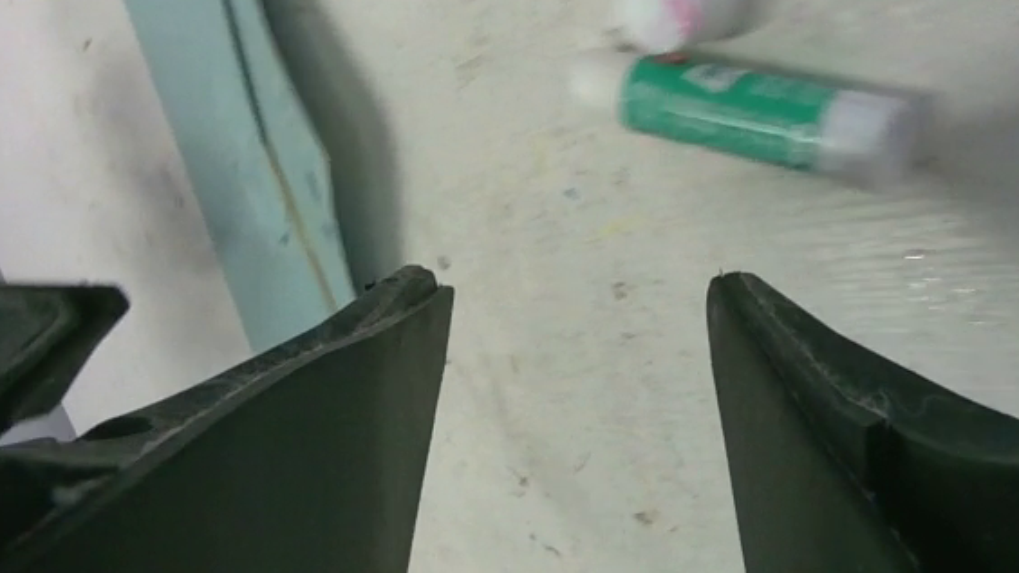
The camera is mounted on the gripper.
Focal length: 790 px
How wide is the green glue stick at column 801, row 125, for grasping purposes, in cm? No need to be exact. I'd say 2 centimeters.
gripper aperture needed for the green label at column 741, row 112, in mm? Roughly 18 millimeters.
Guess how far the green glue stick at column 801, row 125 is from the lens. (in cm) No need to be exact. I'd estimate 16 centimeters.
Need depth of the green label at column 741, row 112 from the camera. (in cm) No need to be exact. The camera is 17 centimeters from the green label at column 741, row 112.
